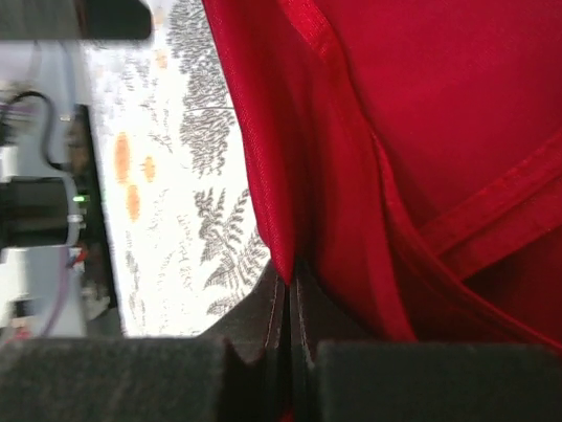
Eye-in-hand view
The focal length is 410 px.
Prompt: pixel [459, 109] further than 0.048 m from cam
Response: Yes

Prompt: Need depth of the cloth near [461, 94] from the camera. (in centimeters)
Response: 10.2 cm

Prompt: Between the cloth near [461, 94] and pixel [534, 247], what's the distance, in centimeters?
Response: 4.1 cm

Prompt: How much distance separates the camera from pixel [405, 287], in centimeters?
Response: 10.7 cm

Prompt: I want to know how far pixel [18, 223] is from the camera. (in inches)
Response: 13.4 in

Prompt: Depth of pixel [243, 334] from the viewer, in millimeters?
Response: 80 mm

